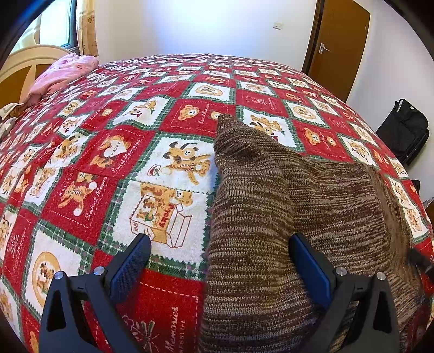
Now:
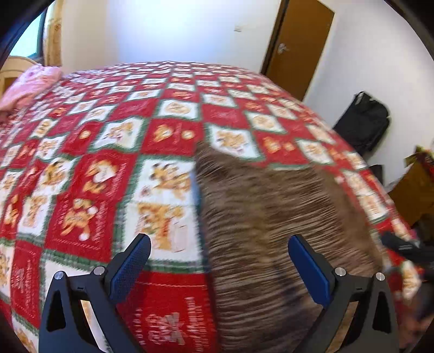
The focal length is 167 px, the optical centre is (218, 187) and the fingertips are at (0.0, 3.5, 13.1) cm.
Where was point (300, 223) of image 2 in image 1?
[339, 233]
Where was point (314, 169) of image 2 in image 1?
[361, 167]
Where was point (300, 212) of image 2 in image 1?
[342, 218]
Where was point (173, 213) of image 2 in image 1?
[180, 199]
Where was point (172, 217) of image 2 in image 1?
[178, 204]
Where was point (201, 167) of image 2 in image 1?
[224, 145]
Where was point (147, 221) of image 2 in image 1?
[147, 204]
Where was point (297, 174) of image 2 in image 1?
[342, 169]
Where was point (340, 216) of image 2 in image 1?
[387, 230]
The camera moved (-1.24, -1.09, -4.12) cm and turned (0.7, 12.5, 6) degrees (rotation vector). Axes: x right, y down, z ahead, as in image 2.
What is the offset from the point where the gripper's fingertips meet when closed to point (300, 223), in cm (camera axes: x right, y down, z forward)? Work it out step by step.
Same point in image 1: (339, 233)
Lens distortion: too large to triangulate
Depth: about 15.7 cm
Right of the camera: about 8.6 cm
Down from the camera: about 3.8 cm
From the fingertips = (right, down, depth) - fingertips = (8.6, 3.8, 15.7) - (0.0, 3.5, 13.1) = (8.6, 0.3, 2.6) cm
If I closed now, would that point be between the fingertips? no
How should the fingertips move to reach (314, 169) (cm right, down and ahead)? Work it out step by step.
Same point in image 1: (361, 167)
Lens distortion: too large to triangulate
Depth: about 20.7 cm
Right of the camera: about 13.5 cm
Down from the camera: about -2.5 cm
From the fingertips = (right, down, depth) - fingertips = (13.5, -2.5, 20.7) - (0.0, 3.5, 13.1) = (13.5, -6.0, 7.6) cm
If I closed now, would that point be between the fingertips? no
